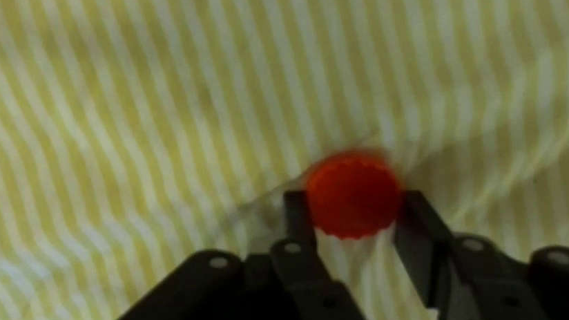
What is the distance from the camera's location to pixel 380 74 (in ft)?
0.509

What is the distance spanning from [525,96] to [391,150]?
42mm

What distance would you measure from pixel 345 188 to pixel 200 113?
0.052 metres

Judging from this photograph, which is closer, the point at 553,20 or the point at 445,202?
the point at 553,20

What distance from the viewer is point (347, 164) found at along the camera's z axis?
16.0 cm

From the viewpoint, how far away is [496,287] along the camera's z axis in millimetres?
104

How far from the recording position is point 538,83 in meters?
0.155

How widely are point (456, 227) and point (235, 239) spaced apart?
75mm

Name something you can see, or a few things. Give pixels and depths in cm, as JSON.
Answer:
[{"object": "chip", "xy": [354, 195], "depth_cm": 16.3}]

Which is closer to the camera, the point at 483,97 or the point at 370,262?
the point at 483,97

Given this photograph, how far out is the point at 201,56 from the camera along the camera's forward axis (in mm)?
157

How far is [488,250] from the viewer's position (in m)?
0.127

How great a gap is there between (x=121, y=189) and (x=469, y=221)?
0.118 metres

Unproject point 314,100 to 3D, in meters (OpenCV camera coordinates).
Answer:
(0.009, -0.019, 0.158)

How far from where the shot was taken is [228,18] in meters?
0.153

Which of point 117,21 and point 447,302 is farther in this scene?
point 117,21

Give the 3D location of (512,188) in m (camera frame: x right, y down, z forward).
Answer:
(0.075, 0.009, 0.170)

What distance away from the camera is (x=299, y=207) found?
0.153 m
